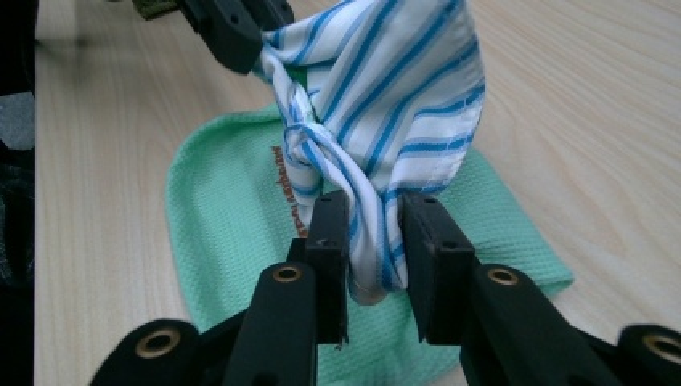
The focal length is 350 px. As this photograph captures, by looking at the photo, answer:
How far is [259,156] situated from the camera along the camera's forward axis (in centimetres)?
19.5

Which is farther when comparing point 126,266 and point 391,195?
point 126,266

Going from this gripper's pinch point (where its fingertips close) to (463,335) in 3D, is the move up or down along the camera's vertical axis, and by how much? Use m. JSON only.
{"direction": "down", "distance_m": 0.024}

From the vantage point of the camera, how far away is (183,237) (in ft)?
0.562

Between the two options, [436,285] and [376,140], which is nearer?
[436,285]

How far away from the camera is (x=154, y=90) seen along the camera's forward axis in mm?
238

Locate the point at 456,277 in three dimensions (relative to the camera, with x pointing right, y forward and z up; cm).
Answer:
(2.4, 7.2, -1.8)

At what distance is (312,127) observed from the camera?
11.1 cm

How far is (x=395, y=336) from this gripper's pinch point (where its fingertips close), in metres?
0.058

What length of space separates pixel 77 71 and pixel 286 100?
234 mm

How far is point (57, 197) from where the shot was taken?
0.196m

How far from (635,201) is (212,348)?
18.5 cm

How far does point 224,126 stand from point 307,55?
101mm

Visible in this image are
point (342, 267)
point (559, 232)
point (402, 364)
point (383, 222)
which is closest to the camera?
point (342, 267)

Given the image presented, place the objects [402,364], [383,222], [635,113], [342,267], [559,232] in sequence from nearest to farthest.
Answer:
1. [342,267]
2. [383,222]
3. [402,364]
4. [559,232]
5. [635,113]

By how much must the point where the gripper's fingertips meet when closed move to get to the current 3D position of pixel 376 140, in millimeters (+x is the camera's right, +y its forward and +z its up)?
(3, 1, 23)

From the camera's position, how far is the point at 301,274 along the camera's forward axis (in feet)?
0.223

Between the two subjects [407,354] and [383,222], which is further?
[407,354]

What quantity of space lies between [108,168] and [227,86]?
88mm

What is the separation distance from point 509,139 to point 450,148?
10.3 cm

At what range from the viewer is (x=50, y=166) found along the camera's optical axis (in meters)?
0.210

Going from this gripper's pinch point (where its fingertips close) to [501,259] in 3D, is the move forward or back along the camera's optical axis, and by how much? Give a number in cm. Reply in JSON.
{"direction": "forward", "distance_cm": 3.6}

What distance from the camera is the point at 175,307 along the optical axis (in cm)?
15.4

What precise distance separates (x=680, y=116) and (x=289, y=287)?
0.735ft

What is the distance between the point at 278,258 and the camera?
0.161 metres

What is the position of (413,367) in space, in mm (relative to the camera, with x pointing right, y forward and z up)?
(28, 131, -66)

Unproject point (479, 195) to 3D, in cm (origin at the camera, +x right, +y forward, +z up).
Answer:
(6.7, 16.7, -0.1)
